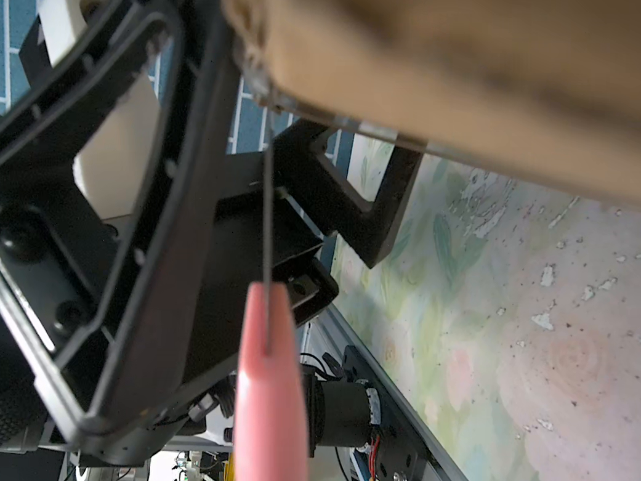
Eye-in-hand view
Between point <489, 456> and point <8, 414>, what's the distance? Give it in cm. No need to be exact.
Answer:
About 28 cm.
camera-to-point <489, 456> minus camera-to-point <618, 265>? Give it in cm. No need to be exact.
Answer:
6 cm more distance.
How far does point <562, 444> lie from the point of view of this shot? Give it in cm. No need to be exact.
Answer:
That's 24 cm.
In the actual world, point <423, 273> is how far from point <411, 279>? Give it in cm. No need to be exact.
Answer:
About 2 cm, straight-line.
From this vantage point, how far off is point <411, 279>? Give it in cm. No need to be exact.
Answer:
It's roughly 42 cm from the lens.
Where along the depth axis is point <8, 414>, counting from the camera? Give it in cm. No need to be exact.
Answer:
Approximately 13 cm.
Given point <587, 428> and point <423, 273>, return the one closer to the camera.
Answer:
The closer one is point <587, 428>.
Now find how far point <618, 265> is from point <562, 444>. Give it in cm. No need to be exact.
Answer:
Roughly 9 cm in a straight line.
